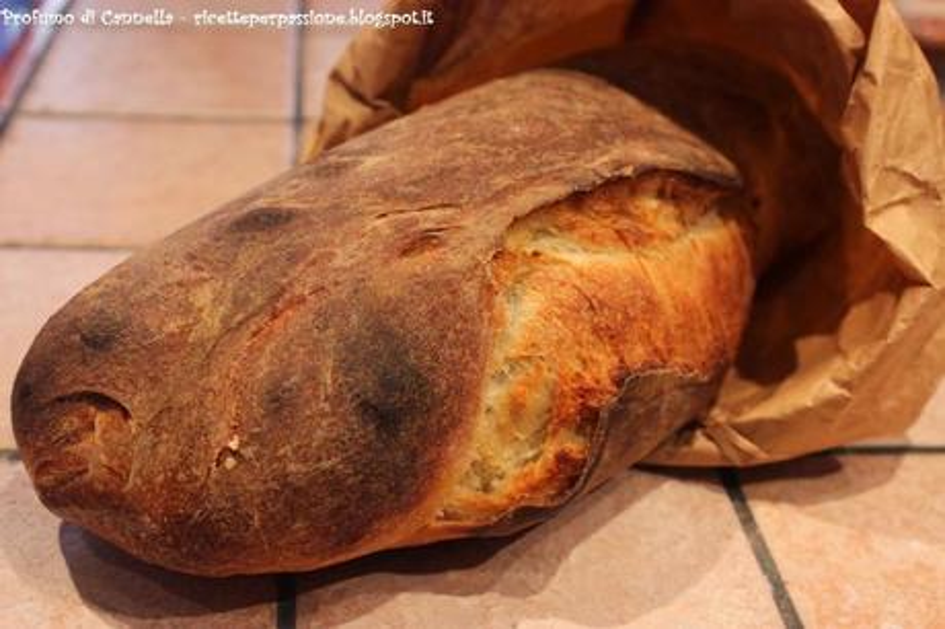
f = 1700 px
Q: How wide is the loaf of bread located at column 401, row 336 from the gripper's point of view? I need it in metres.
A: 0.134
